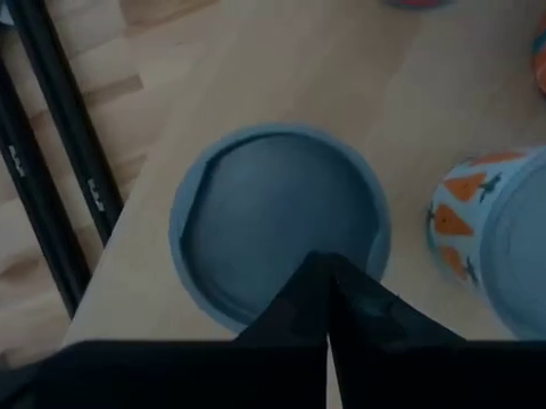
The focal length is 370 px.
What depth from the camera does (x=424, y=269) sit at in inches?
6.26

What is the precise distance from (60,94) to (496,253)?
33.2cm

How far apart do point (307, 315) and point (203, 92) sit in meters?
0.123

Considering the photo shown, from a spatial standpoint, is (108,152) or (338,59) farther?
(108,152)

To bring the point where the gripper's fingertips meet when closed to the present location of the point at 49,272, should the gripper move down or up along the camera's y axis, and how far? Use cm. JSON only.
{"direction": "down", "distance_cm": 4.2}

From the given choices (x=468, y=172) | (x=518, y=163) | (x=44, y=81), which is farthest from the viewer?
(x=44, y=81)

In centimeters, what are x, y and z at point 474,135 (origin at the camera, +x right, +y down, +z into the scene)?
(8.5, -2.9, 15.0)

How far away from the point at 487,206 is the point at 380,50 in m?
0.081

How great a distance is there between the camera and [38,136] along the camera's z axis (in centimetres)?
33.0

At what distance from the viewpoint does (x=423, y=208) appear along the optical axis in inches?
6.13

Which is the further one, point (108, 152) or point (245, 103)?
point (108, 152)

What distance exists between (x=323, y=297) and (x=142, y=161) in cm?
28.2

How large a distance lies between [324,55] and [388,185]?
6.1cm

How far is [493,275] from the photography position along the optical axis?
10.3cm

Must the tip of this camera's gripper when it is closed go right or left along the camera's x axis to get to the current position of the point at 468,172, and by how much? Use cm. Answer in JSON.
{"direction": "right", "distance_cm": 5.7}

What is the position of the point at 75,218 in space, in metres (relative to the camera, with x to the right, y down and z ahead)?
(-0.174, 0.013, 0.335)

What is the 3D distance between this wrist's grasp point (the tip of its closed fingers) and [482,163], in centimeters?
7.2

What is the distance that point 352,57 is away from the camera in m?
0.152

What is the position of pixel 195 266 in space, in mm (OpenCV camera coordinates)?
(-24, 19, 114)

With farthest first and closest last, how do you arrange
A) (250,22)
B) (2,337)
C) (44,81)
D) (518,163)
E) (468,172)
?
1. (2,337)
2. (44,81)
3. (250,22)
4. (468,172)
5. (518,163)

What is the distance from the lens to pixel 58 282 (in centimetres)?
32.7

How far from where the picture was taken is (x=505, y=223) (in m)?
0.101

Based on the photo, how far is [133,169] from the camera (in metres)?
0.324

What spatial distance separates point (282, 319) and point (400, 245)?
0.358 ft

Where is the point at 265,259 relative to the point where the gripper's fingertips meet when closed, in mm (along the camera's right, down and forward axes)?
(-19, -3, 3)

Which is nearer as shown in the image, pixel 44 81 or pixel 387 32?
pixel 387 32

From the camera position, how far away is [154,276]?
0.579 ft
